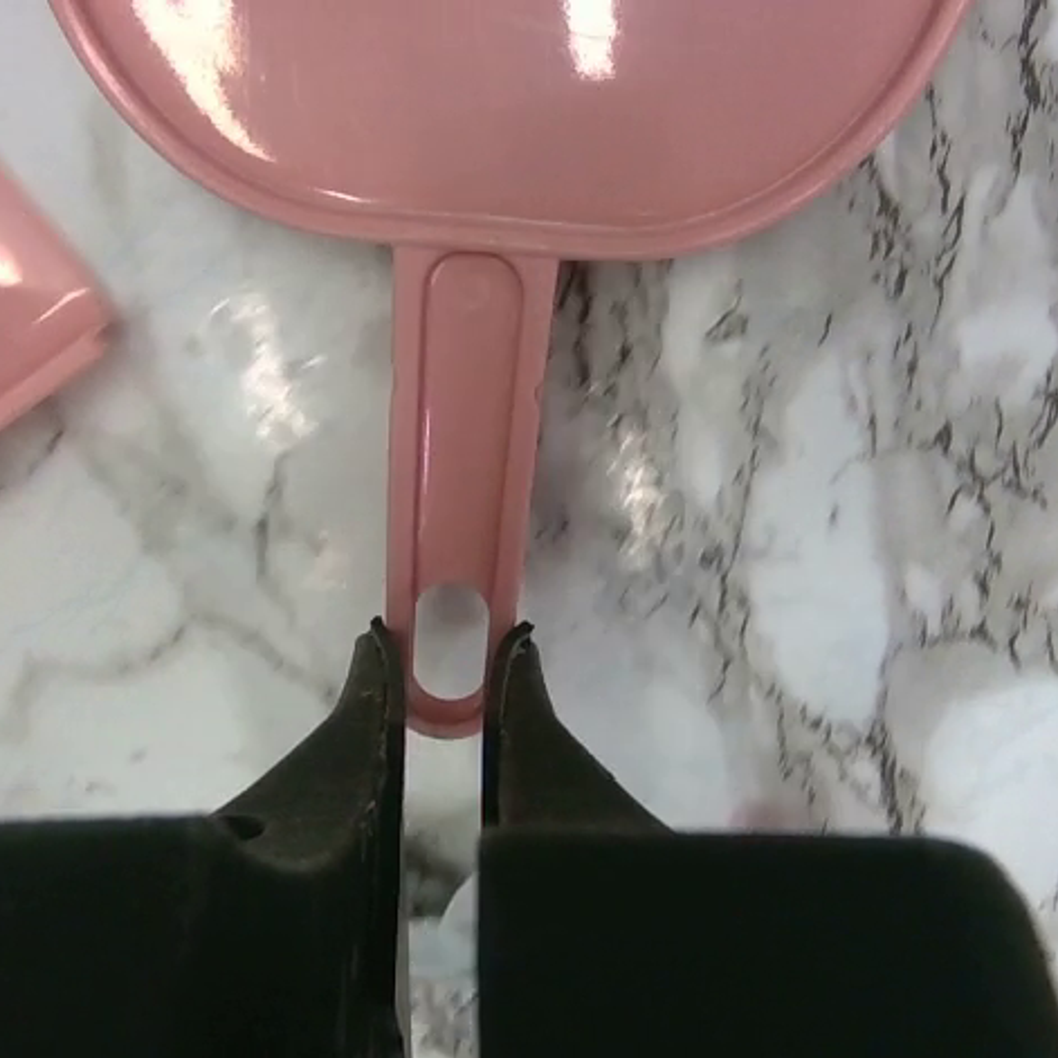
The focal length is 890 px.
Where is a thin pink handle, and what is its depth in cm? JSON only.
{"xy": [472, 313], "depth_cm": 12.6}
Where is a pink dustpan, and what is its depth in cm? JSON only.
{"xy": [502, 140], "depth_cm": 11.9}
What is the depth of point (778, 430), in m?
0.15
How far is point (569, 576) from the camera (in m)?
0.16
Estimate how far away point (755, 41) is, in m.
0.12
